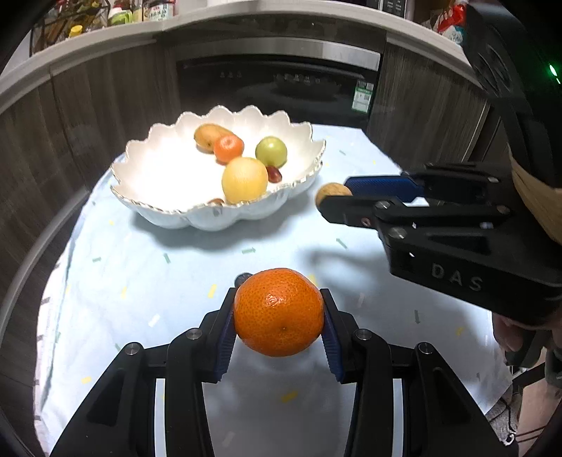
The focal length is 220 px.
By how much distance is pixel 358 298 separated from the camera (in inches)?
7.42

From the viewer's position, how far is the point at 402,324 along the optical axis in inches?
6.68

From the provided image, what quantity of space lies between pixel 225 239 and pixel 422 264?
0.648 ft

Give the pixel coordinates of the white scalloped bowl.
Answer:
(155,204)

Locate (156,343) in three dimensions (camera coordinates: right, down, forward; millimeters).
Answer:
(-104, 89, 148)

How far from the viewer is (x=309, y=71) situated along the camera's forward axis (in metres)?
0.41

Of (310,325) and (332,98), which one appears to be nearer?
(310,325)

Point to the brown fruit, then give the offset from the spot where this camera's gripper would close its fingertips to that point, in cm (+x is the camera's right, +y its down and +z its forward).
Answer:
[333,191], offset (3.7, -6.7, 0.7)

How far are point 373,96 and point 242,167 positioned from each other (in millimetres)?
436

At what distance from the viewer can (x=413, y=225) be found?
80mm

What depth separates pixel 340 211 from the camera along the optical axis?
12.4 centimetres

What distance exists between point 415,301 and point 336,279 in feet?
0.30

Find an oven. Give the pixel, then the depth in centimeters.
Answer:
[278,84], 46.5 centimeters

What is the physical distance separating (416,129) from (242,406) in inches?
25.38

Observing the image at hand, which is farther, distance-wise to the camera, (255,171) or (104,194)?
(104,194)

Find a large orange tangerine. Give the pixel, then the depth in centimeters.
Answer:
(278, 312), 8.4 centimeters

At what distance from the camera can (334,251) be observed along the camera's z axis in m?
0.23

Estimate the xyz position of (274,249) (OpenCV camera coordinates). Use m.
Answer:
(-0.004, 0.010, 0.224)

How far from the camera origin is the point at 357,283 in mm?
199

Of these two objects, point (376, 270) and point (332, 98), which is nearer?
point (376, 270)

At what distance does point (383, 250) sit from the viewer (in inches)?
8.95
